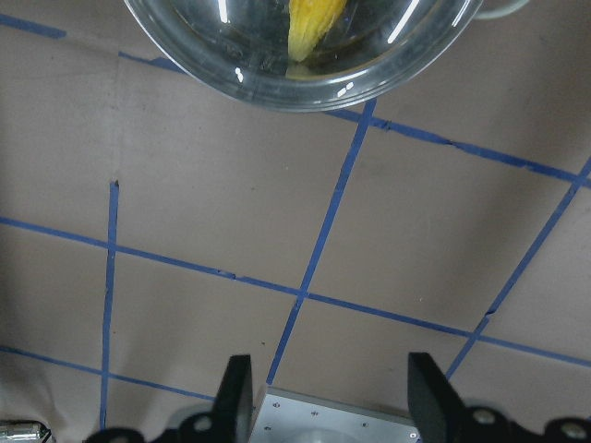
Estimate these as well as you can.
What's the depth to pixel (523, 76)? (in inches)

The z-distance from the camera to pixel (523, 76) is 15.9 in.

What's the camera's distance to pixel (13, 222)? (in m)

From the lens, pixel (13, 222) is about 0.524 m away.

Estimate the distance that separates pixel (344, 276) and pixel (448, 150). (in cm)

Pixel (448, 150) lies at a distance from pixel (344, 276) of about 19.3 cm.

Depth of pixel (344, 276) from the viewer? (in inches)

Looking through the camera, pixel (344, 276) is about 21.0 in away.

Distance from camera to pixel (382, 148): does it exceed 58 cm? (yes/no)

No.

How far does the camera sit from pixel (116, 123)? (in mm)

Seen from the camera, pixel (116, 123) lies at a depth of 452 mm.

